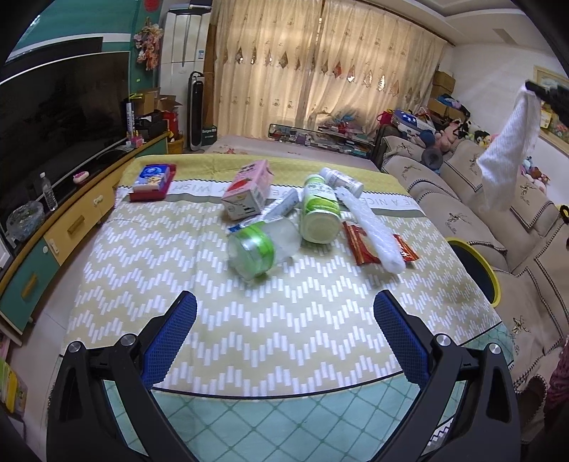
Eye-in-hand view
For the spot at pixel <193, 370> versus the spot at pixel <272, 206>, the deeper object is the spot at pixel <272, 206>.
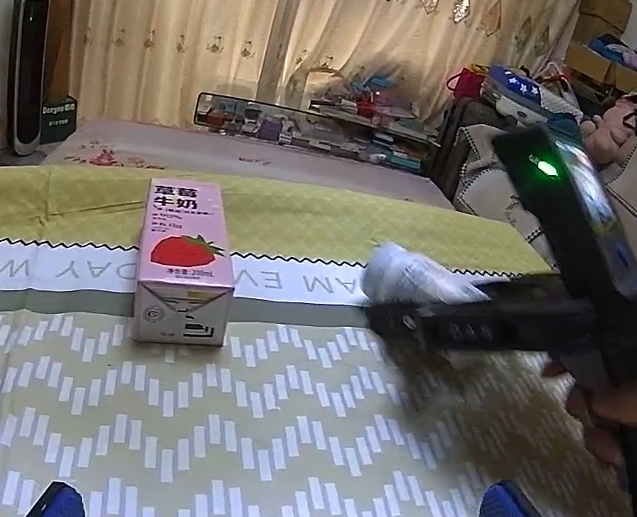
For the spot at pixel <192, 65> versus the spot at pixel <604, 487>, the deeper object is the spot at pixel <192, 65>.
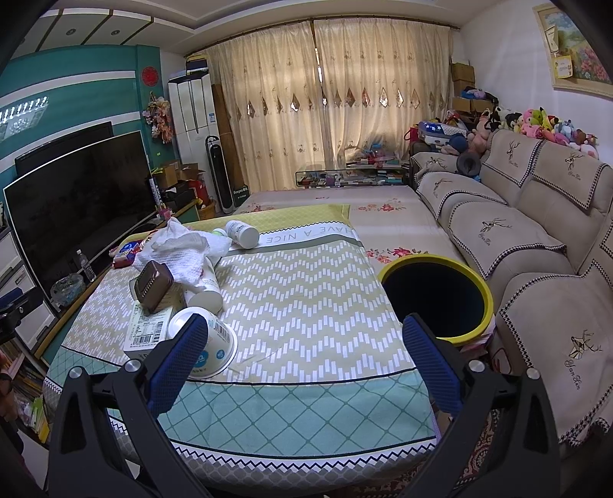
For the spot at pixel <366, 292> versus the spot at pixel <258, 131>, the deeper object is the spot at pixel <258, 131>.
